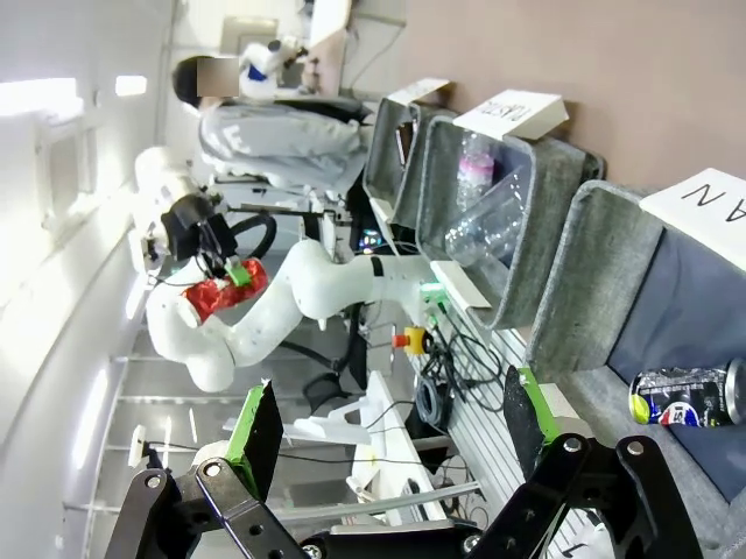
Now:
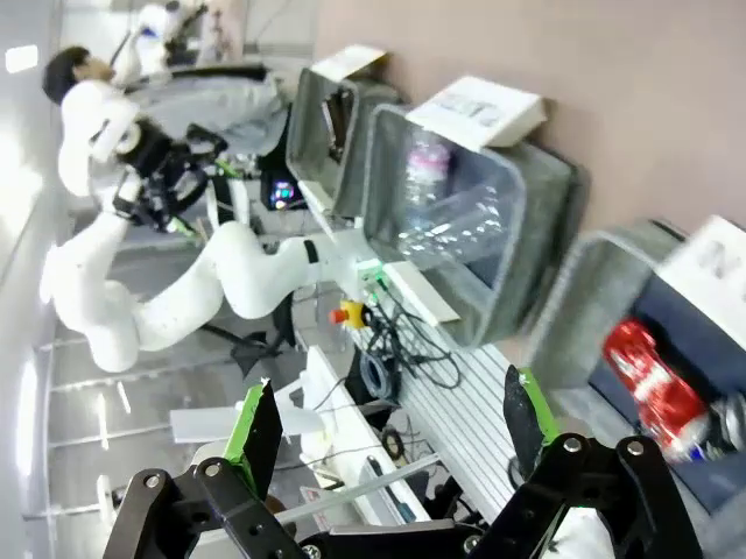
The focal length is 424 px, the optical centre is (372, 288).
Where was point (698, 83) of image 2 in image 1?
[687, 59]
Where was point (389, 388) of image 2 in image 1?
[439, 413]
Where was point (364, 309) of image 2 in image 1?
[425, 335]
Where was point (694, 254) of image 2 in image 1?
[677, 191]
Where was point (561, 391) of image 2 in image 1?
[580, 373]
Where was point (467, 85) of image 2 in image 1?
[506, 95]
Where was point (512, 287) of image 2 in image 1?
[530, 263]
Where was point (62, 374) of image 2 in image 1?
[133, 386]
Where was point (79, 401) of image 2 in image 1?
[146, 413]
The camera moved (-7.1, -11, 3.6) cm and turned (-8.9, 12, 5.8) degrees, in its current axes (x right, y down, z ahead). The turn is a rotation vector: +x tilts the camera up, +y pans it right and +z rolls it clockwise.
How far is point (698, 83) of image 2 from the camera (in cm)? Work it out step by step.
Same point in image 1: (687, 59)
Lens distortion: too large to triangulate
Estimated depth ≈ 25.6 cm
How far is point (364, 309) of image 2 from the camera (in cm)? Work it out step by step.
Same point in image 1: (425, 335)
Lens distortion: small
Without the rotation = (425, 335) rotated by (8.9, -12, -5.8) degrees = (337, 268)
Parallax in y = 268 − 309 = -41 px
Pixels from centre = 268 − 288 = -20 px
Depth = (focal length × move down − pixels from centre × move ahead) / parallax = (424 × (-11) − (-20) × 3.6) / (-41) = (-4664 − (-72)) / (-41) = -4592 / (-41) = 112.0 cm
